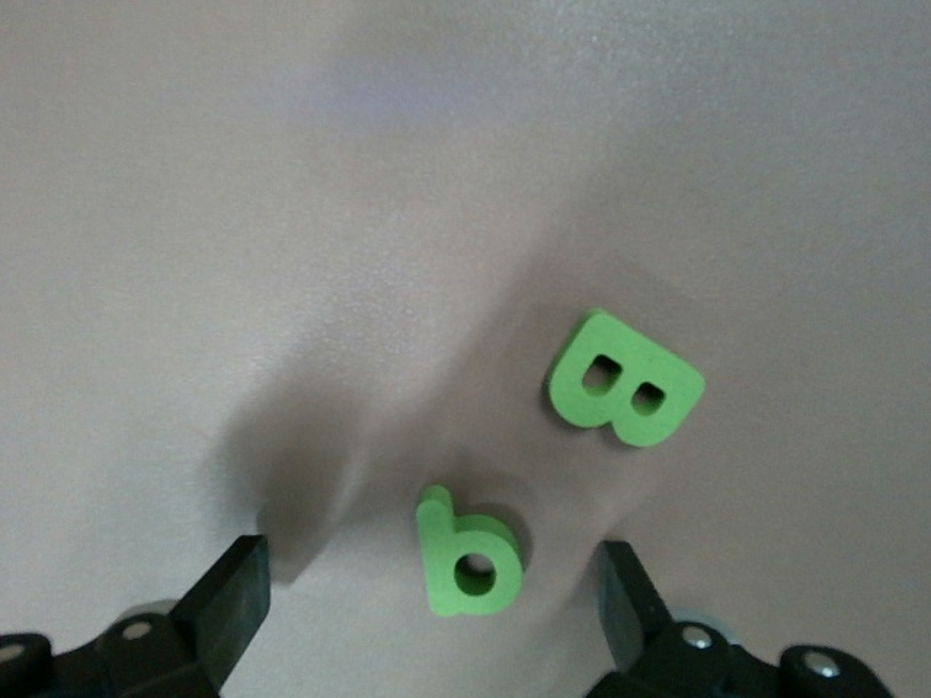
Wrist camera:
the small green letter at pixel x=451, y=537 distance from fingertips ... 3.3 cm
